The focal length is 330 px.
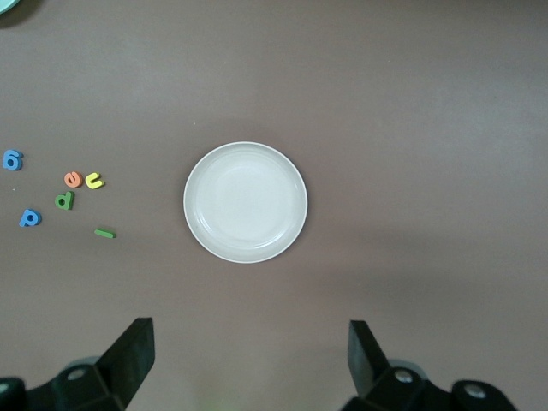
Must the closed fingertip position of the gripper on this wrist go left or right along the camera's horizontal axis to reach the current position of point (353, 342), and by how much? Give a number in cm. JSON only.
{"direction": "right", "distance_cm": 4.4}

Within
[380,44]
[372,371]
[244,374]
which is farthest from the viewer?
[244,374]

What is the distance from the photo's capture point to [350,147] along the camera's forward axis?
21.22 inches

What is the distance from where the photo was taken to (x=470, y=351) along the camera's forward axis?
605mm

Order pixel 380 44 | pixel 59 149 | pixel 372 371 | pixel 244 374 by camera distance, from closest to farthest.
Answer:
pixel 372 371 < pixel 380 44 < pixel 59 149 < pixel 244 374

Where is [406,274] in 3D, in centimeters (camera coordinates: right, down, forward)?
(22.8, 11.8, 57.9)

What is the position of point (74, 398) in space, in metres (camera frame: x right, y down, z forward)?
(-0.059, 0.056, 0.095)

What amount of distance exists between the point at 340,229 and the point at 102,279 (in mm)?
429

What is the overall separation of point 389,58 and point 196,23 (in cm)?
30.3

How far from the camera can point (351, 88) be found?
0.522 meters

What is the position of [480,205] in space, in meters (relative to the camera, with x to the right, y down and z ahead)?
(0.346, -0.003, 0.555)

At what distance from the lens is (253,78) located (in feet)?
1.704

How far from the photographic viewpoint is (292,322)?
599 millimetres

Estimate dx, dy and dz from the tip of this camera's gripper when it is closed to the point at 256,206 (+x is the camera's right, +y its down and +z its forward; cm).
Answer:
(-2.2, -6.0, 39.0)

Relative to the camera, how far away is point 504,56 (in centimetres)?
51.1

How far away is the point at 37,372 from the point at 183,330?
29.8cm

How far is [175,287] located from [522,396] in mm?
678

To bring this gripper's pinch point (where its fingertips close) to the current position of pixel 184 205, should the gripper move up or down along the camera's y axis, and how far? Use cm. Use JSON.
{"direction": "up", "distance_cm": 6.1}

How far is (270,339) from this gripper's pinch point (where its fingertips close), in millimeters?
478

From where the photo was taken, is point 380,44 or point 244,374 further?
point 244,374

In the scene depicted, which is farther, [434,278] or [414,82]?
[434,278]

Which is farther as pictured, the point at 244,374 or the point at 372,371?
the point at 244,374

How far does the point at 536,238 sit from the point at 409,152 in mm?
272

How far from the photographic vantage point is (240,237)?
565 mm

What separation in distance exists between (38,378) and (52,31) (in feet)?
2.031

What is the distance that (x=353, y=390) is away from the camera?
62.3 cm

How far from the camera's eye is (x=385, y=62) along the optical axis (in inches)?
20.24
